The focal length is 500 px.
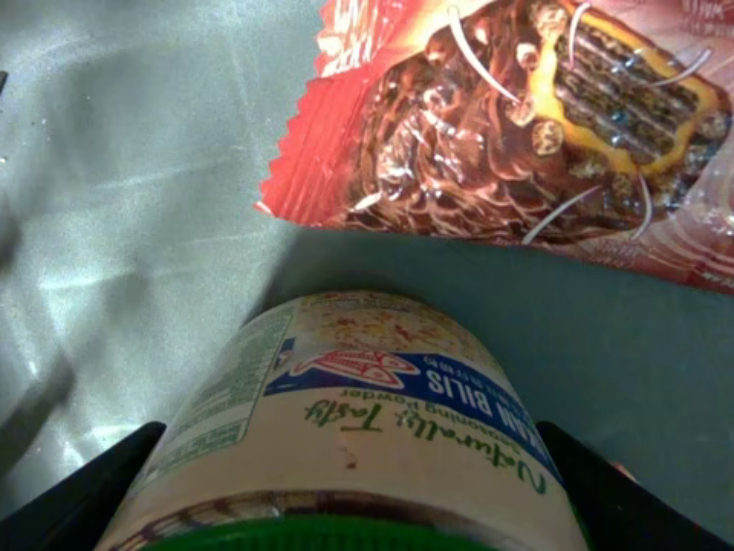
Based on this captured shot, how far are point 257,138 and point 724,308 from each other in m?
0.10

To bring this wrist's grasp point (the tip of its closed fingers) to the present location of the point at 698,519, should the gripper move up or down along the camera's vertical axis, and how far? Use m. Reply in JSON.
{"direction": "down", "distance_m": 0.022}

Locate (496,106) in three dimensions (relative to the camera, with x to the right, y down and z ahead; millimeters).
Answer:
(20, -26, 77)

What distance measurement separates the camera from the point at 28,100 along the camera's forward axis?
9.6 cm

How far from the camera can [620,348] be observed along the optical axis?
105 millimetres

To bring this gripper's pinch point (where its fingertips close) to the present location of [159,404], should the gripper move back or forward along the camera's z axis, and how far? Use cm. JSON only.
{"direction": "forward", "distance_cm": 2.1}

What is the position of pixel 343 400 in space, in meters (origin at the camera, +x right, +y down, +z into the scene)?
(-0.003, 0.017, 0.069)

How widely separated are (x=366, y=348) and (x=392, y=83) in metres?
0.04

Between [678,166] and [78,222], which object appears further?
[78,222]

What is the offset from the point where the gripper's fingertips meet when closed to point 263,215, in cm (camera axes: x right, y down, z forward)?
(-1.5, -4.6, 0.6)

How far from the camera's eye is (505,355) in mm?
107

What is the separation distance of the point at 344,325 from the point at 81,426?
80 mm

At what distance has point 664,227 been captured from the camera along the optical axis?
0.08 metres

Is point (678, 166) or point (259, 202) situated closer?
point (678, 166)

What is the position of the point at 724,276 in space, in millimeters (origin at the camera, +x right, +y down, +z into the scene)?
(60, 0, 86)

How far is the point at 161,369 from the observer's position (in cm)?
11.3

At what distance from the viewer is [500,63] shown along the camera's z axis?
7.6 cm

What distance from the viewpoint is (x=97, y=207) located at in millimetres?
102

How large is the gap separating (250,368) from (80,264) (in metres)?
0.05

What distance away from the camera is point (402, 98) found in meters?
0.08

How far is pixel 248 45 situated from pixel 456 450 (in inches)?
3.11

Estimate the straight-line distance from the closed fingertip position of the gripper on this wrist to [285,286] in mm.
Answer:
35

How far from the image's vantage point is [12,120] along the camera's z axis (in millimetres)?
97

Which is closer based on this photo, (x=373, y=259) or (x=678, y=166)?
(x=678, y=166)

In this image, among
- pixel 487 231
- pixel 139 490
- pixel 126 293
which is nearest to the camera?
pixel 139 490

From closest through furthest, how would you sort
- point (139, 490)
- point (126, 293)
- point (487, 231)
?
point (139, 490), point (487, 231), point (126, 293)
